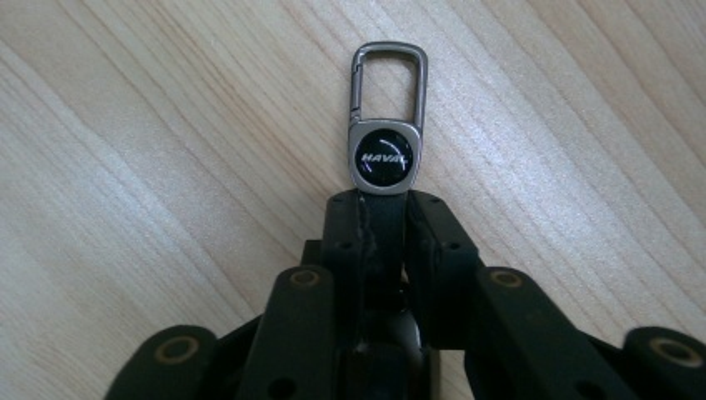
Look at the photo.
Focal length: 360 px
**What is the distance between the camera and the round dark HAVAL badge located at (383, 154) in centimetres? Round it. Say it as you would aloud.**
Eight centimetres.

